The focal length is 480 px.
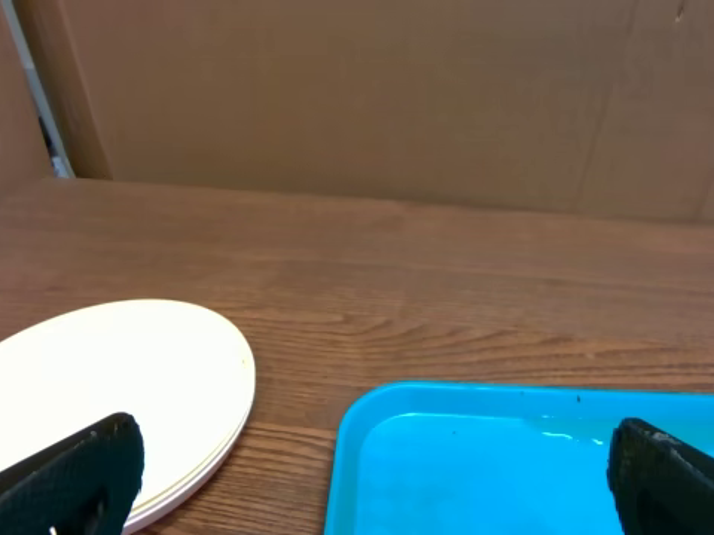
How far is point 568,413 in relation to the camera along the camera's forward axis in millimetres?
305

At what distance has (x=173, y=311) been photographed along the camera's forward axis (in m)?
0.363

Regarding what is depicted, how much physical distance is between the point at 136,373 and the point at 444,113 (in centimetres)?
41.3

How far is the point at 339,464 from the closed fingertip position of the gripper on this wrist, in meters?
0.182

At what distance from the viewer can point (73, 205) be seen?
0.600 meters

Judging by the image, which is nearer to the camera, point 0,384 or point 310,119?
point 0,384

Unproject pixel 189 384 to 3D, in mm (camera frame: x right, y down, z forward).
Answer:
(-111, 78, 326)

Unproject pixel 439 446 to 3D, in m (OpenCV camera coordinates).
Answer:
(0.050, 0.108, 0.288)

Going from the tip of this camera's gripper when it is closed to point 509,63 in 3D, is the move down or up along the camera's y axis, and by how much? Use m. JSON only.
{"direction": "up", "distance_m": 0.252}

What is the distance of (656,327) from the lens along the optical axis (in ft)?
1.288

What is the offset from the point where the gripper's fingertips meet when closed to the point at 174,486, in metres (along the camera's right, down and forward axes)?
(-0.097, 0.079, 0.156)

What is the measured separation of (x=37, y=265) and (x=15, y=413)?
21.7 centimetres

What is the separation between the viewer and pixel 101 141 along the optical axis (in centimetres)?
68.4

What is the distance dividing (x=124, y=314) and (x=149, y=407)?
0.288ft

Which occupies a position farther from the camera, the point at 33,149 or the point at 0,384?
the point at 33,149

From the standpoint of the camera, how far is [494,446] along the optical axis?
0.288 meters

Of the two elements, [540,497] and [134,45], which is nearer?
[540,497]

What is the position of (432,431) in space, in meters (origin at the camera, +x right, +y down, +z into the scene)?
(0.047, 0.102, 0.298)

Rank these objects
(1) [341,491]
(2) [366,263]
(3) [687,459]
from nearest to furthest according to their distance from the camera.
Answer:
(3) [687,459] < (1) [341,491] < (2) [366,263]

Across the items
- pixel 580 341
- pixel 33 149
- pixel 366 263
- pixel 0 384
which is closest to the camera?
pixel 0 384

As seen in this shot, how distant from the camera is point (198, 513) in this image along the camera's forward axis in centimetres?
25.6

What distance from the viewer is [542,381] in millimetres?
340

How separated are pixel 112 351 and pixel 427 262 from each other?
0.941 feet

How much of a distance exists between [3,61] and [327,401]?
63.5 centimetres

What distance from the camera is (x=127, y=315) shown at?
365 mm

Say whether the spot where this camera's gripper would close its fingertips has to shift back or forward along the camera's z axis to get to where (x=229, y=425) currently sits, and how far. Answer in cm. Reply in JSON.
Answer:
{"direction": "forward", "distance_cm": 18.8}

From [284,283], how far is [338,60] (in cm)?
26.8
